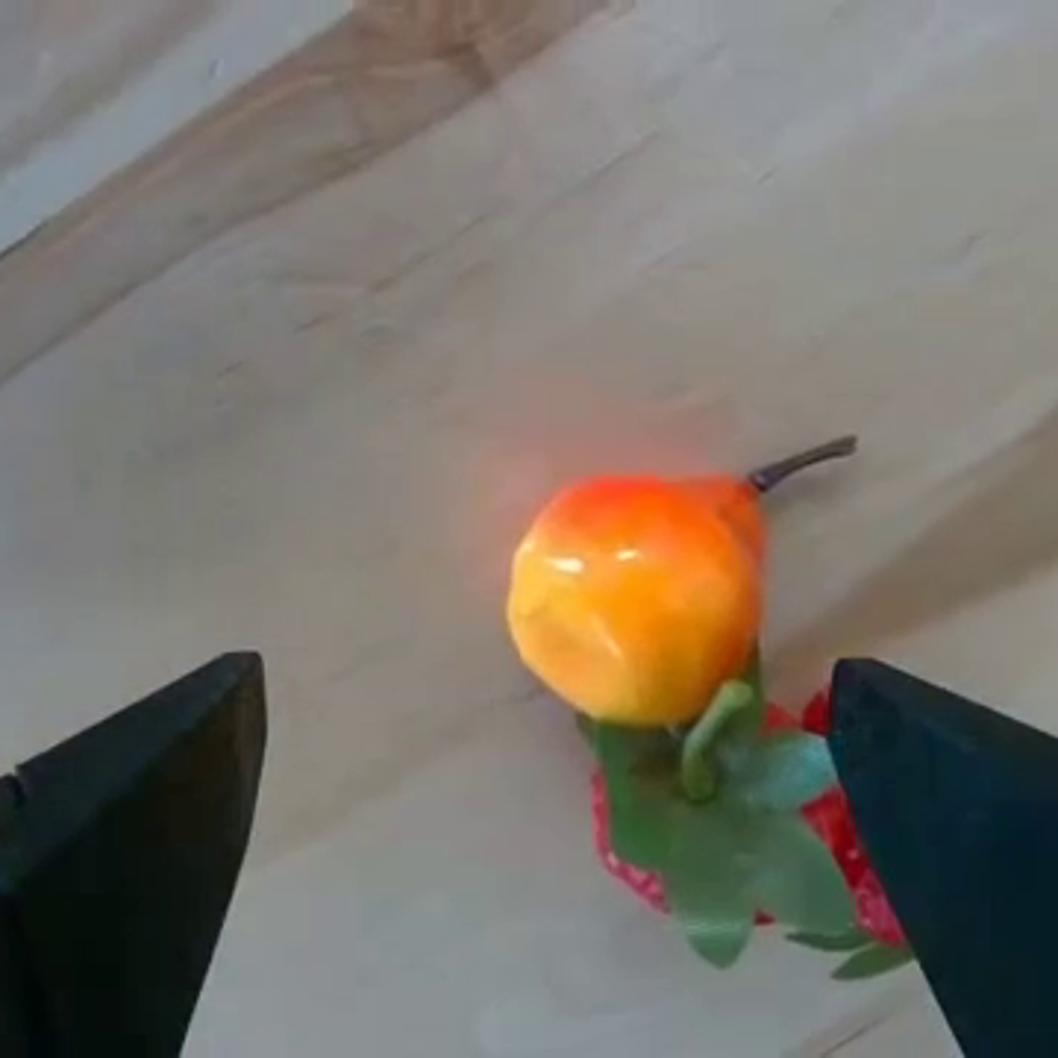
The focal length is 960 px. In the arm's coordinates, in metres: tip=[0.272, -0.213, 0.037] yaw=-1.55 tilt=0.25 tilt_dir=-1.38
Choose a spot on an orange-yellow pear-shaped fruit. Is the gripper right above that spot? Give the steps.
Orange-yellow pear-shaped fruit: pixel (636, 586)
Where the gripper would land: (525, 678)
Error right in the image ≈ 0.010 m
Error up in the image ≈ 0.013 m
Image right, in the arm's axes = (cos(yaw), sin(yaw)) = (cos(-1.55), sin(-1.55)) = (0.021, -1.000)
Image up, in the arm's axes = (-sin(yaw), cos(yaw)) = (1.000, 0.021)
Move = error right × image right + error up × image up = 0.010 × (0.021, -1.000) + 0.013 × (1.000, 0.021) = (0.013, -0.010) m
Goal = tip + move = (0.272, -0.213) + (0.013, -0.010) = (0.285, -0.223) m
Distance to move = √(0.013² + (-0.010)²) = 0.016 m
Lined up (within 0.02 m)? 0.016 < 0.02, so yes
